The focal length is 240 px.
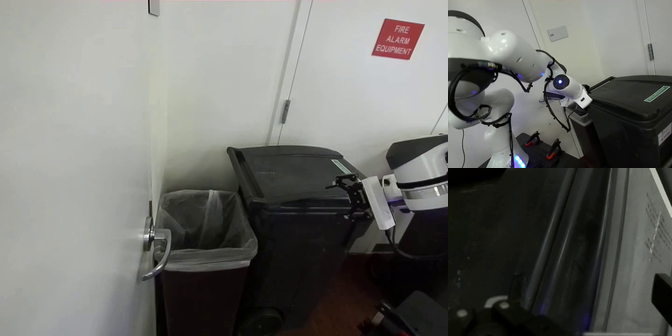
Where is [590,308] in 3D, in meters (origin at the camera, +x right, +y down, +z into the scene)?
(0.029, 0.055, 0.229)

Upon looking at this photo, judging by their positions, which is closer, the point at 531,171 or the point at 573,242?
the point at 573,242

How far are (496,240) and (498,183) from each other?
0.09 meters

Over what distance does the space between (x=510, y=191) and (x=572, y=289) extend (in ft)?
0.51

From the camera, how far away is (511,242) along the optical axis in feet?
0.87

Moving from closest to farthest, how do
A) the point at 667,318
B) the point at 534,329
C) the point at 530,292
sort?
1. the point at 534,329
2. the point at 667,318
3. the point at 530,292

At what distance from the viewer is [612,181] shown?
0.816 feet

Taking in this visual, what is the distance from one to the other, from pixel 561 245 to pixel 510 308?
0.12 metres

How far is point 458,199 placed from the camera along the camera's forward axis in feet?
1.24

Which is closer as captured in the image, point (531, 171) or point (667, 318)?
point (667, 318)

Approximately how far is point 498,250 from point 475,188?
0.14 metres

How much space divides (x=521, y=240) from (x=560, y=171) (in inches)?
3.37

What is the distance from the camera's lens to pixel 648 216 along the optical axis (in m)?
0.35

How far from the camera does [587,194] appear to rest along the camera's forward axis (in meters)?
0.23

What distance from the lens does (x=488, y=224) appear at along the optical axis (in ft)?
1.00

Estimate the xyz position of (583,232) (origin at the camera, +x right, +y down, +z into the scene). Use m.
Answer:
(0.023, -0.019, 0.233)

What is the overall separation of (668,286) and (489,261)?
200mm

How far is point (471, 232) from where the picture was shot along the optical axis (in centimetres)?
32.1

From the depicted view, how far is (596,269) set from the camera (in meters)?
0.23

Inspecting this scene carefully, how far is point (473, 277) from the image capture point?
286 mm

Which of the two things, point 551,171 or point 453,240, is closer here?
point 551,171

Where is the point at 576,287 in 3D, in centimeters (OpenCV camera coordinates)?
(1.6, 3.5, 23.3)

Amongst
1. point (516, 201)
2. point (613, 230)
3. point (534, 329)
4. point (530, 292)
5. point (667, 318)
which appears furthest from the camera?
point (516, 201)
